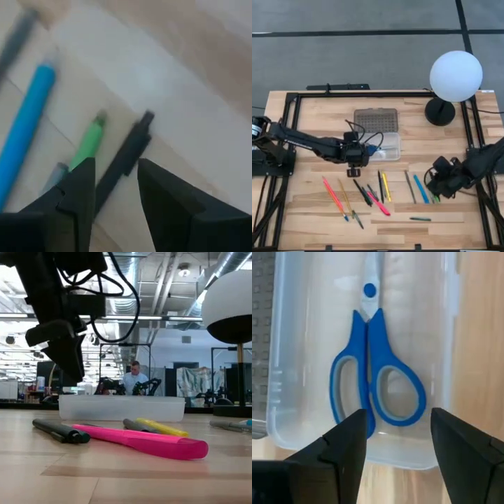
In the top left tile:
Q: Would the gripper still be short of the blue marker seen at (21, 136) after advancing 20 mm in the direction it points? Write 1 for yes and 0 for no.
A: 1
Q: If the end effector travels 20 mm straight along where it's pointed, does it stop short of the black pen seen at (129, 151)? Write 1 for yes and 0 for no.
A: 1
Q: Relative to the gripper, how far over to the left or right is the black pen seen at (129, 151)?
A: Right by 10 mm
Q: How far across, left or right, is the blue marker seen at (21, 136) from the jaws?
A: Left by 59 mm
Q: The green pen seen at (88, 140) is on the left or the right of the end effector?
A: Left
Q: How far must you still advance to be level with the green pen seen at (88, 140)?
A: 40 mm
